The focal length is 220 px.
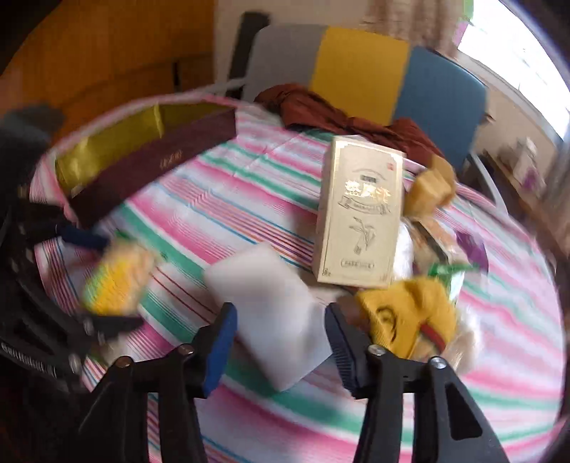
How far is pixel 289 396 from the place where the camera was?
11.4 cm

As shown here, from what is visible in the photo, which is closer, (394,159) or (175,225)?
(394,159)

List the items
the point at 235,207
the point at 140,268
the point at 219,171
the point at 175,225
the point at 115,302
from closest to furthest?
the point at 115,302
the point at 140,268
the point at 175,225
the point at 235,207
the point at 219,171

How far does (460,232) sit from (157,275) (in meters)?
0.338

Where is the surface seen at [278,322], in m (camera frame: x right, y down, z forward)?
(-0.001, 0.043, 0.124)

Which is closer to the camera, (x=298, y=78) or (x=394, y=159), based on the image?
(x=394, y=159)

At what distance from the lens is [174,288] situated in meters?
0.152

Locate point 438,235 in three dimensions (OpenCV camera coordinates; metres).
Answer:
(0.155, -0.013, 0.173)

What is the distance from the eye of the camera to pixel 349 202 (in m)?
0.127

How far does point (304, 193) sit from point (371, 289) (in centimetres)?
14.8

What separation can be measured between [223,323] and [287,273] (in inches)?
2.50

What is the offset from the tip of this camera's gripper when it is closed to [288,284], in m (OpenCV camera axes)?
(0.004, -0.014, 0.012)

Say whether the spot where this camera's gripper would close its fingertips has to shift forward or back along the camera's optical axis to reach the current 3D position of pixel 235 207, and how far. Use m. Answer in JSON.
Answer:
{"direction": "forward", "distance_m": 0.087}

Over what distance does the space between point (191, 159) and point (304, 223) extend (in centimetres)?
18.4

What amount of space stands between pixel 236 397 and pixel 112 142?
514 millimetres

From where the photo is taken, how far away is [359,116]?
749 mm

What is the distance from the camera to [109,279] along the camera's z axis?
12.5cm

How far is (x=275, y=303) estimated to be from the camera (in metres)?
0.132

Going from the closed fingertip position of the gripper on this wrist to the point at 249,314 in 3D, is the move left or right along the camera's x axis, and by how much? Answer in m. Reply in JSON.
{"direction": "left", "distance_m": 0.019}

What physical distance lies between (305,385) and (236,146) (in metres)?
0.312

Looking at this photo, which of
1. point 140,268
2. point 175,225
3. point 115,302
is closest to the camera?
point 115,302

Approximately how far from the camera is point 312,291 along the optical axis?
0.167 meters

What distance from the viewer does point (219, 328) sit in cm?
8.9

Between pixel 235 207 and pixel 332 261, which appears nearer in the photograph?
pixel 332 261

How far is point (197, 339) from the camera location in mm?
81

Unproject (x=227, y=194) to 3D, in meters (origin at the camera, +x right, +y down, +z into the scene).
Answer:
(-0.057, -0.060, 0.229)

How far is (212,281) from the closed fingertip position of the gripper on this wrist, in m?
0.049
